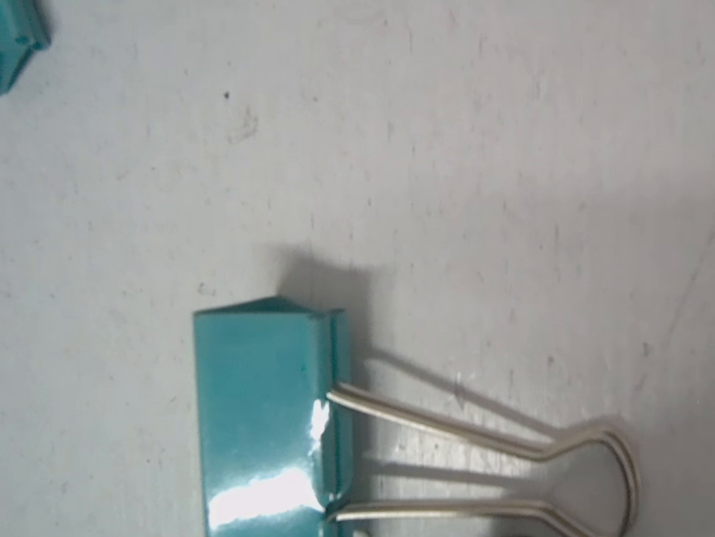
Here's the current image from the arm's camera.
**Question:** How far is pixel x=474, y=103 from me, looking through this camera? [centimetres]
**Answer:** 8.5 cm.

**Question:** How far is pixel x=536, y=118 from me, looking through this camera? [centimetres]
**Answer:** 8.0 cm.

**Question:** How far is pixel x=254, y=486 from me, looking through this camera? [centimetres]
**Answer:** 10.3 cm.

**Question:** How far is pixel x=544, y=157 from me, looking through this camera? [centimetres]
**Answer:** 8.0 cm.

